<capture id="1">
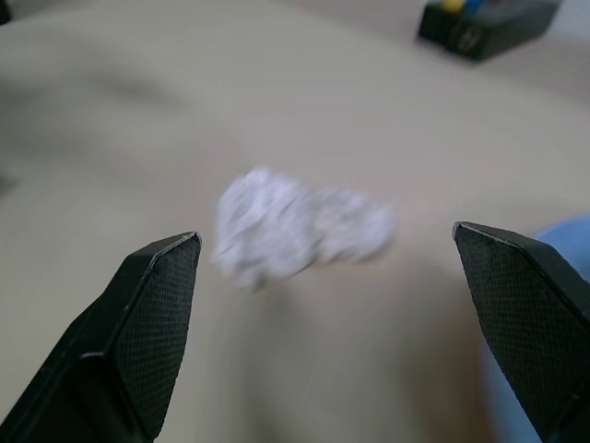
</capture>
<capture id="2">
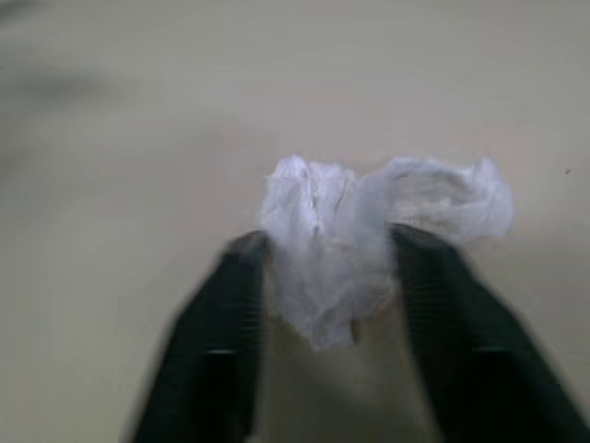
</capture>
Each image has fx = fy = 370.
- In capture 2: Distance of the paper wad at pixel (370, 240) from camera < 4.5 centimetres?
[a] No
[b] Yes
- [a] No
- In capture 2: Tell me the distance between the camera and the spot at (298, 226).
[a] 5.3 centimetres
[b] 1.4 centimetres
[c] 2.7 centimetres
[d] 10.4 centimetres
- [d] 10.4 centimetres
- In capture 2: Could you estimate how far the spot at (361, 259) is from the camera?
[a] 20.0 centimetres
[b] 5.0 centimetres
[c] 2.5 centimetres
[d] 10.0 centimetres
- [d] 10.0 centimetres
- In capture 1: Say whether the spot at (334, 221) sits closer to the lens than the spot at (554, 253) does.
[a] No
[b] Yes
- [a] No
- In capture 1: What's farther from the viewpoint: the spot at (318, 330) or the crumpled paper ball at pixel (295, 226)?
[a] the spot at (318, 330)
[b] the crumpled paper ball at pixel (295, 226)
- [b] the crumpled paper ball at pixel (295, 226)
